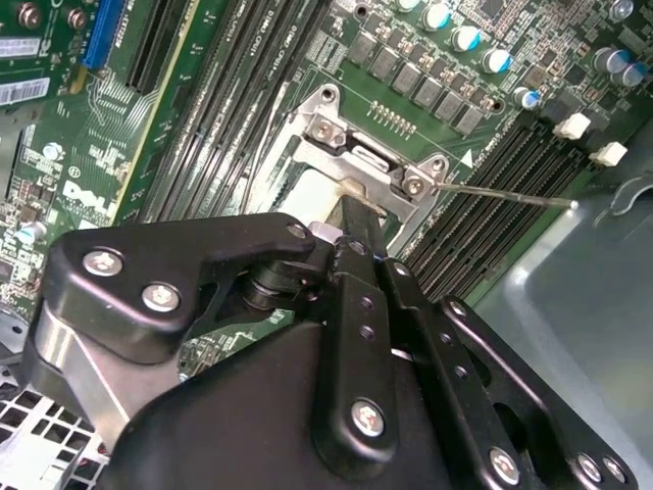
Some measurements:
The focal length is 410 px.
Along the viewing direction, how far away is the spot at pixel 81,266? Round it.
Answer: Approximately 0.07 meters
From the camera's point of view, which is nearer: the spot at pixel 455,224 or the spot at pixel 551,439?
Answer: The spot at pixel 551,439
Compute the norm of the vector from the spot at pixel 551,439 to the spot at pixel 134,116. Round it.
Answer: Approximately 0.18 meters
